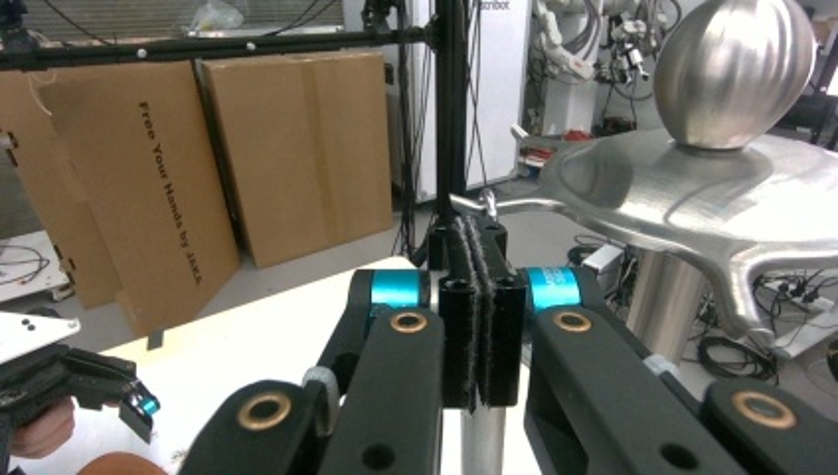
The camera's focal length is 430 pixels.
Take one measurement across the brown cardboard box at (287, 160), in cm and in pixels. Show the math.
True span ~ 72.9 cm
Opposite edges: (230, 164), (385, 154)
Span in the image = sqrt((385 - 230)**2 + (164 - 154)**2) = 155 px
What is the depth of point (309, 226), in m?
2.04
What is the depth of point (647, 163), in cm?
11.9
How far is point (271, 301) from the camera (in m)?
0.72
